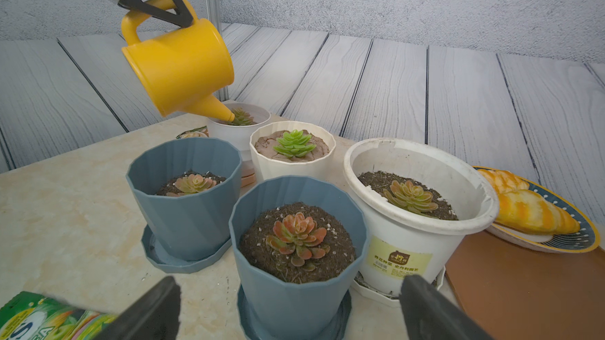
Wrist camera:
- After a 0.8 m push forward along its pointing axis, is the end effector still shy of the pink-green succulent at pixel (241, 116)?
Options: Yes | No
- No
- Where does the pink-green succulent at pixel (241, 116) sit laterally compared with the fingertips?
Options: 0.105 m left | 0.105 m right
- 0.105 m left
